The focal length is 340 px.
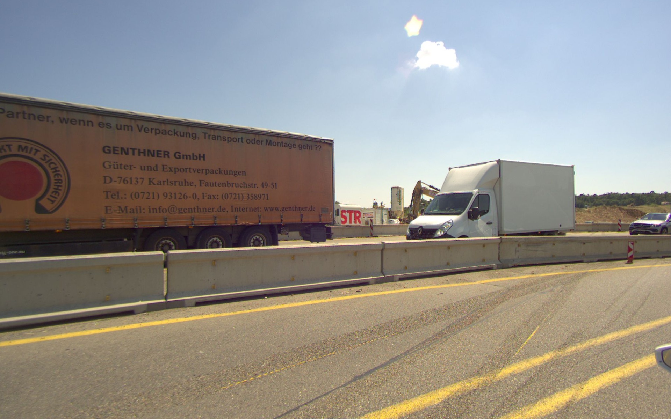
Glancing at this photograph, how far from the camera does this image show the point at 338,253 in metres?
6.60

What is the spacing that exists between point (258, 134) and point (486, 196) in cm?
761

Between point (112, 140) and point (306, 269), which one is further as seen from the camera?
point (112, 140)

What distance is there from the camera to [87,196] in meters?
8.32

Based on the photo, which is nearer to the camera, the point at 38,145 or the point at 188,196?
the point at 38,145

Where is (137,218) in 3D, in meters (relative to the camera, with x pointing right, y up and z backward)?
(-5.19, -0.17, -8.89)

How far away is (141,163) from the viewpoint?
8.93 m

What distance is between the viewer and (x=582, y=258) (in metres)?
10.6

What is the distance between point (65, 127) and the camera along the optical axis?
8.08 m

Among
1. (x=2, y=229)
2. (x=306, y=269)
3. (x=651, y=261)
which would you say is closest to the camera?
(x=306, y=269)

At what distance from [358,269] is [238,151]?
5808 mm

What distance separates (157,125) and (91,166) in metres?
1.86

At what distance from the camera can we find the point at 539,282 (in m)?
7.01

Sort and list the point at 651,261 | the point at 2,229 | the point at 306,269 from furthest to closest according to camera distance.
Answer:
the point at 651,261, the point at 2,229, the point at 306,269

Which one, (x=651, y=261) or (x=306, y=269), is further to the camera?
(x=651, y=261)

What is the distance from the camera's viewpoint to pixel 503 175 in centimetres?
1127

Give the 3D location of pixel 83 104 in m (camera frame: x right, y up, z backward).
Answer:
(-6.15, 2.48, -8.29)

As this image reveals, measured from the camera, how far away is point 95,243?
845 cm

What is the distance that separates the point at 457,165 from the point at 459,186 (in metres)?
1.59

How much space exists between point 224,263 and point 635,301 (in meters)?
6.80

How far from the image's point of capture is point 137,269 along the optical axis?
4.84 meters

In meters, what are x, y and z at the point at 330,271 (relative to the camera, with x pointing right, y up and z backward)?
(-0.14, -1.07, -6.48)

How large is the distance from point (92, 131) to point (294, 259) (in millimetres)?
6299
